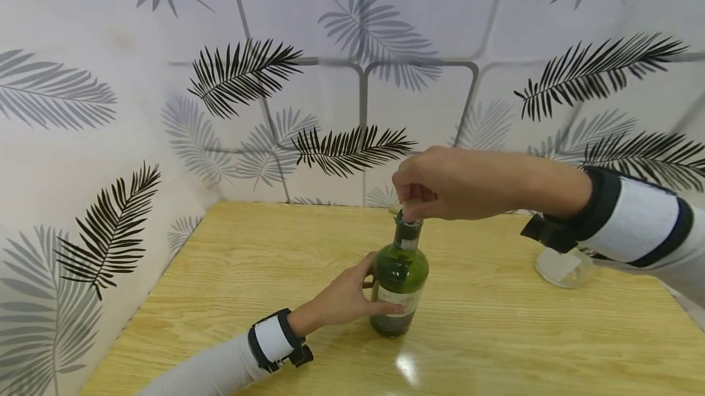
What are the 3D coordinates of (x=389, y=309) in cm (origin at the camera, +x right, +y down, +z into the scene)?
(5.2, 16.6, 38.5)

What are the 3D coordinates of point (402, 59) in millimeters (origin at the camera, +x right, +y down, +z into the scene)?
(84, -256, 472)

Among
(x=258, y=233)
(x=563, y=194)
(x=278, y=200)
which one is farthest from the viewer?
(x=278, y=200)

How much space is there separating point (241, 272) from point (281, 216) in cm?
19.1

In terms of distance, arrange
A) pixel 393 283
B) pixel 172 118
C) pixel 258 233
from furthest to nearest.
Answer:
pixel 258 233 → pixel 172 118 → pixel 393 283

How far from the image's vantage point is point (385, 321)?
437 mm

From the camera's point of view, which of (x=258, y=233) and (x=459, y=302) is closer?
(x=459, y=302)

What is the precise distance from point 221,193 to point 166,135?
0.220m

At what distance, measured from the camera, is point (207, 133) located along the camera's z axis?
2.012 feet

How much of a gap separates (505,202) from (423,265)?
0.187m

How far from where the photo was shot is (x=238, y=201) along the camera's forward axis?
2.525ft

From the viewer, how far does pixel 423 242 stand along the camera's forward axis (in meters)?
0.667

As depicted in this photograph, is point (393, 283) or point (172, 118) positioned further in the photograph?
point (172, 118)

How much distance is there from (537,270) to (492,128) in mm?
333

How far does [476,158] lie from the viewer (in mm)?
223

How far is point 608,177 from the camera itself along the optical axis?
0.611 ft

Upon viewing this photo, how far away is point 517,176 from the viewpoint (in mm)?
205

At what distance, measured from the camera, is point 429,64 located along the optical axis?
0.471m

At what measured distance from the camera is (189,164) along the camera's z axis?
65.5cm

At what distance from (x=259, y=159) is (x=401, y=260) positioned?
1.449 ft

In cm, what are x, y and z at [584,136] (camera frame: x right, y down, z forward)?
(44.8, -13.3, 54.7)

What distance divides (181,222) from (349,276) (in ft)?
1.549

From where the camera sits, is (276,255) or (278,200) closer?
(276,255)
